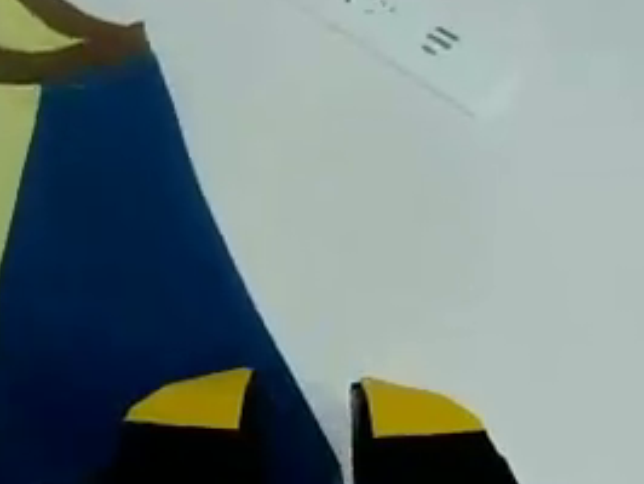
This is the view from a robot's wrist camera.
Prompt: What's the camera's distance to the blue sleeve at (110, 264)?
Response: approximately 14.8 cm

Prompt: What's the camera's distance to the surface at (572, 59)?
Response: approximately 24.4 cm

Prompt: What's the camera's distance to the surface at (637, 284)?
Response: approximately 17.8 cm

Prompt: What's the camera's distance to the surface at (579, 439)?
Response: approximately 14.5 cm

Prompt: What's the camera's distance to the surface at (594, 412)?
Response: approximately 15.0 cm

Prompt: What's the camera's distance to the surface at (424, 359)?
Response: approximately 15.3 cm

